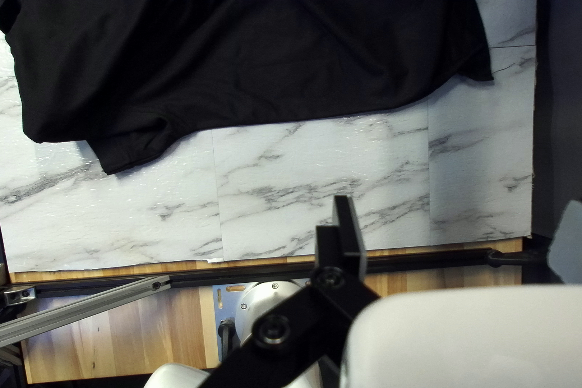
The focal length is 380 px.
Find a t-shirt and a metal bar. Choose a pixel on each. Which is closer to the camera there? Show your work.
T-shirt: pixel (142, 72), depth ~ 51.0 cm
Metal bar: pixel (15, 330), depth ~ 42.3 cm
Depths: 42.3 < 51.0
Closer to the camera: metal bar
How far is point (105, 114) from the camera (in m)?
0.513
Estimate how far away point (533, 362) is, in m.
0.061
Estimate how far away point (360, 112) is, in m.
0.534
